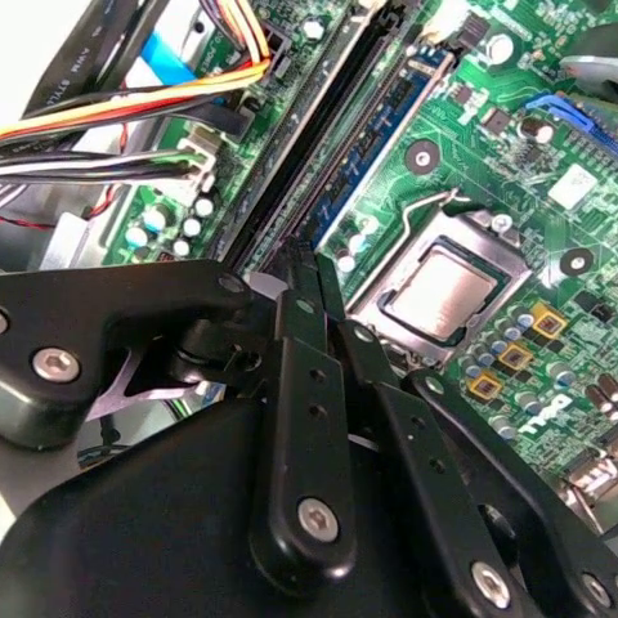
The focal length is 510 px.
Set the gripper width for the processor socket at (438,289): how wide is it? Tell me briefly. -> Width-wise, the processor socket at (438,289) comes in at 5.6 centimetres.
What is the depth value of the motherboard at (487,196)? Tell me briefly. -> Measured from the camera, the motherboard at (487,196) is 18.1 centimetres away.
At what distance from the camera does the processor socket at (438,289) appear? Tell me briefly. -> The camera sees the processor socket at (438,289) at a depth of 19.4 centimetres.
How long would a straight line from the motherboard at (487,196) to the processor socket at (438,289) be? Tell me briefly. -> Straight-line distance, the motherboard at (487,196) to the processor socket at (438,289): 3.8 centimetres.
